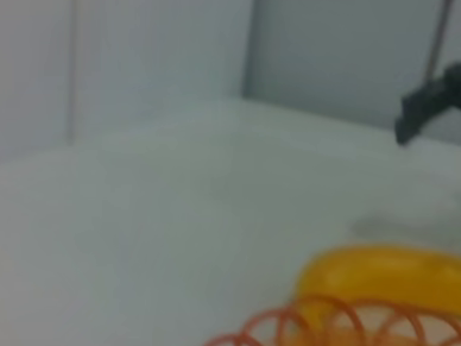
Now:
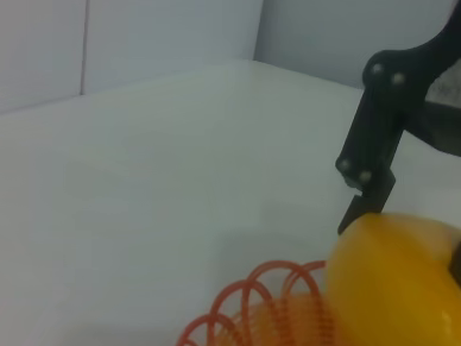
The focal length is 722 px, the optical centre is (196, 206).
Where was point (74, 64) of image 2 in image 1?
[68, 120]
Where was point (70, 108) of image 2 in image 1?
[66, 163]
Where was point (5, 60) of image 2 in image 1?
[0, 120]
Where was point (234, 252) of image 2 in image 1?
[229, 298]
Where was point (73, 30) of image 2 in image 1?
[65, 87]
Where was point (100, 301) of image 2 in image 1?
out of view
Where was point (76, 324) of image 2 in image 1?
out of view
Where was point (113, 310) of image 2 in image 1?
out of view
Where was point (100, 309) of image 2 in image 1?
out of view
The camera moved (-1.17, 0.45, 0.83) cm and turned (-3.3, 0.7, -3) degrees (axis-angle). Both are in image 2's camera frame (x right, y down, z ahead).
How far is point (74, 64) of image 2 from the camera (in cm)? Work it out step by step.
Match in image 1: (68, 120)
Lens distortion: small
Without the rotation = (68, 120) rotated by (3.3, -0.7, 3) degrees = (64, 70)
Parallax in x = 64 − 74 = -10 px
Pixels from centre = 64 − 196 = -132 px
Depth = (focal length × move right − pixels from centre × move ahead) ÷ parallax = (722 × (-1.17) − (-132) × 0.83) ÷ (-10) = (-844.74 − (-109.56)) ÷ (-10) = -735.18 ÷ (-10) = 73.5 cm
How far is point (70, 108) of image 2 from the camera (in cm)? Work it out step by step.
Match in image 1: (66, 163)
Lens distortion: small
Without the rotation = (66, 163) rotated by (3.3, -0.7, 3) degrees = (60, 114)
Parallax in x = 60 − 70 = -10 px
Pixels from centre = 60 − 196 = -136 px
Depth = (focal length × move right − pixels from centre × move ahead) ÷ parallax = (722 × (-1.17) − (-136) × 0.83) ÷ (-10) = (-844.74 − (-112.88)) ÷ (-10) = -731.86 ÷ (-10) = 73.2 cm
